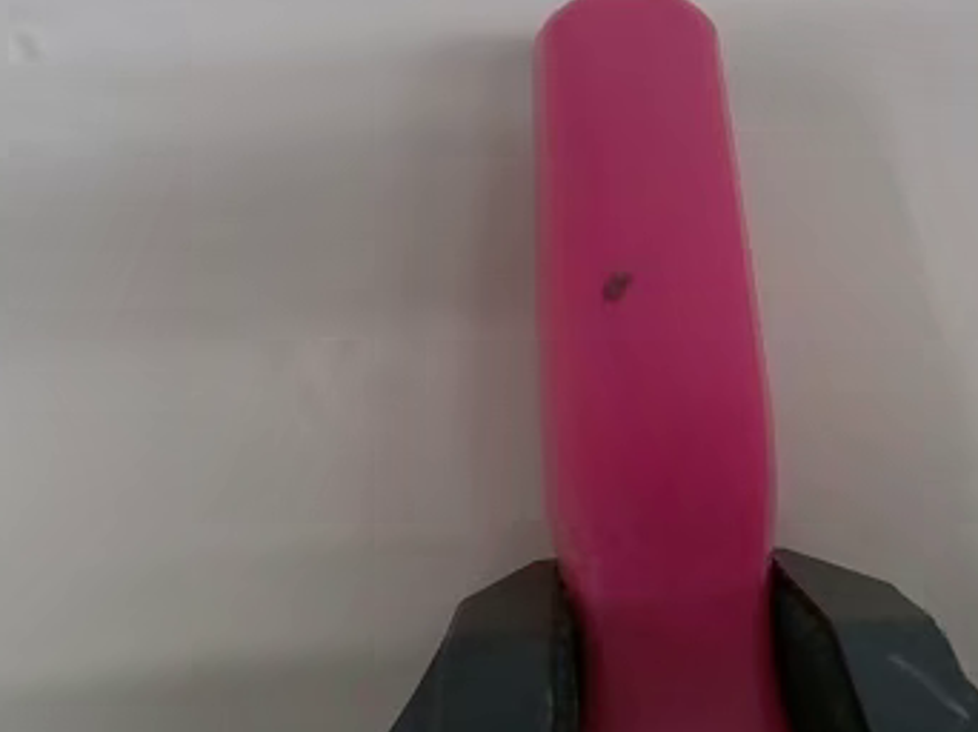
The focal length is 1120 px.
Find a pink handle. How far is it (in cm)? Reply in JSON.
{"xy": [656, 384], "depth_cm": 9.4}
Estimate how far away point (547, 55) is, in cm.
11.2
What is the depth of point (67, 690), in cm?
9.7
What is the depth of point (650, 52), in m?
0.109
